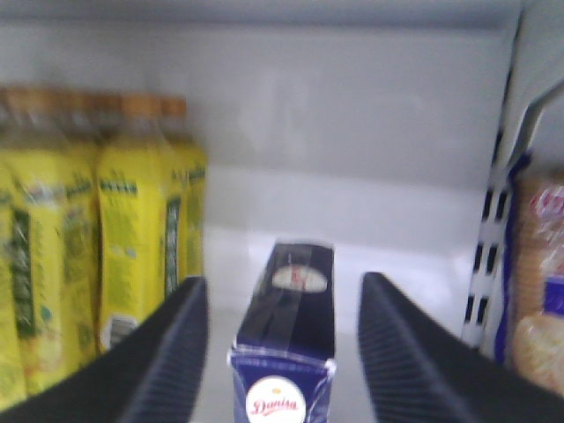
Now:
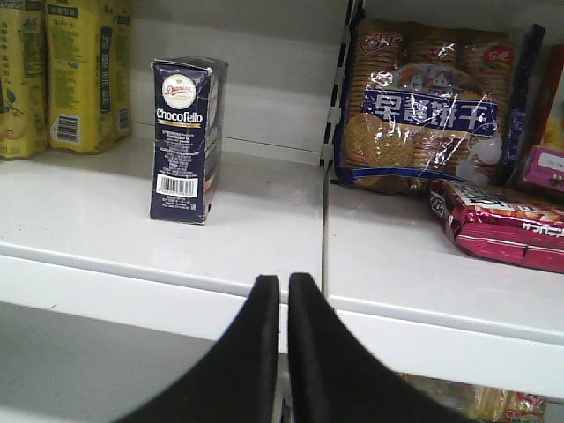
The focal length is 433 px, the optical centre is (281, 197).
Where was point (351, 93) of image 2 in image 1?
[518, 278]
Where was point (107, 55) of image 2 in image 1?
[174, 232]
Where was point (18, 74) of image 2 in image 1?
[57, 285]
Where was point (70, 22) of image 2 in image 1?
[128, 203]
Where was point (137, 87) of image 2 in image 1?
[212, 248]
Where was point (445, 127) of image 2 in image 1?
out of view
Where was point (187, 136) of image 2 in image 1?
out of view
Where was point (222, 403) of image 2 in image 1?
on the gripper
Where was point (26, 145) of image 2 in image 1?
[65, 372]
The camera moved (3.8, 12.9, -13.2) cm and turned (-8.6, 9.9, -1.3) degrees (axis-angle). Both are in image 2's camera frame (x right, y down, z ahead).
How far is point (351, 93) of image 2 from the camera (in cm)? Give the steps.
In image 1: (518, 278)
Lens distortion: small
With the camera's turn undone = (518, 278) rotated by (8.6, -9.9, 1.3) degrees = (424, 213)
Shift in y = 213 - 93 = 120 px
Pixels from centre = 213 - 197 = 16 px
Depth = (focal length * move down - pixels from centre * move ahead) / shift = (433 * 12.9 - 16 * (-13.2)) / 120 = (5585.7 - (-211.2)) / 120 = 5796.9 / 120 = 48.3 cm
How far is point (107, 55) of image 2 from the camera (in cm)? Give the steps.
In image 1: (174, 232)
Lens distortion: small
With the camera's turn undone = (174, 232) rotated by (8.6, -9.9, 1.3) degrees = (90, 163)
Shift in y = 163 - 55 = 108 px
Pixels from centre = 163 - 197 = -34 px
Depth = (focal length * move down - pixels from centre * move ahead) / shift = (433 * 12.9 - (-34) * (-13.2)) / 108 = (5585.7 - 448.8) / 108 = 5136.9 / 108 = 47.6 cm
